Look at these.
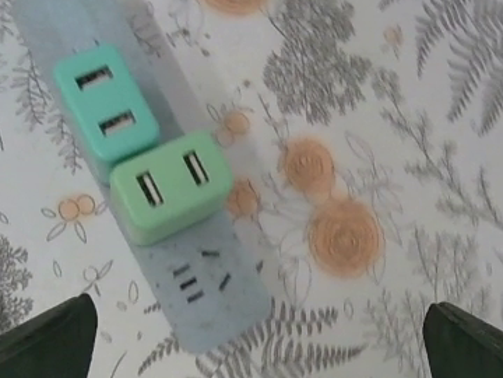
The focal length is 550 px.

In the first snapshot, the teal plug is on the left.
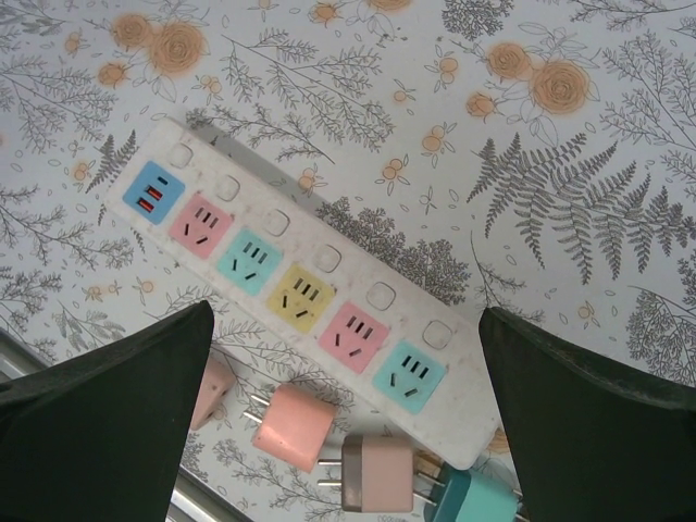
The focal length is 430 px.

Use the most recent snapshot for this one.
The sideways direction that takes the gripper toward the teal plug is right.
